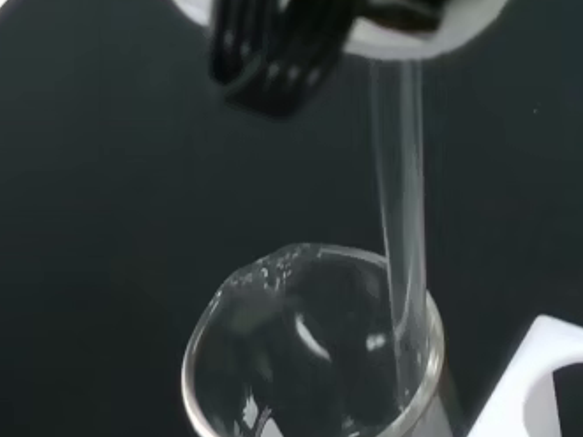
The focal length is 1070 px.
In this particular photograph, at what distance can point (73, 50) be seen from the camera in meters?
0.538

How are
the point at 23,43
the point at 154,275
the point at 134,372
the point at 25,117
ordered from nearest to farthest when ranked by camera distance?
the point at 134,372
the point at 154,275
the point at 25,117
the point at 23,43

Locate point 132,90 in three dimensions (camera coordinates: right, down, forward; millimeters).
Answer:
(-75, -60, 508)

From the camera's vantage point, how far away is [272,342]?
0.303m

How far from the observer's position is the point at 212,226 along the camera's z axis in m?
0.440

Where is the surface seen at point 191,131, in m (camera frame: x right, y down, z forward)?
(-0.045, -0.039, 0.479)

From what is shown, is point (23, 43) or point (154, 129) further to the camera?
point (23, 43)

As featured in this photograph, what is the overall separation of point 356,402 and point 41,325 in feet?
0.521

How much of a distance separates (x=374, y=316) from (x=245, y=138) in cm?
18.7

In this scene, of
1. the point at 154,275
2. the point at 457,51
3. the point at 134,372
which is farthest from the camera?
the point at 457,51

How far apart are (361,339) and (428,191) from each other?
0.128 m

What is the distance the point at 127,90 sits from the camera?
508mm

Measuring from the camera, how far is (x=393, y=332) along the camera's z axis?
291 mm

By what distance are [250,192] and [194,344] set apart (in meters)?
0.173

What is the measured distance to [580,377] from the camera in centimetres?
34.3

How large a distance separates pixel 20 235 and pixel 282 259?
20.4 cm

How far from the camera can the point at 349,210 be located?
0.427 m

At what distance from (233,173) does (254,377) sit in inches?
6.56

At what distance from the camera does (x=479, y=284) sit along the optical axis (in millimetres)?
389

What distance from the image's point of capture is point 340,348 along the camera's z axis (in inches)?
12.25

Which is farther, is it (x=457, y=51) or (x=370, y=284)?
(x=457, y=51)

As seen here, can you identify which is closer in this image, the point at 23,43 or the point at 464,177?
the point at 464,177

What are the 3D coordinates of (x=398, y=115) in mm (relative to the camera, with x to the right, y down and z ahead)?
(43, -41, 441)
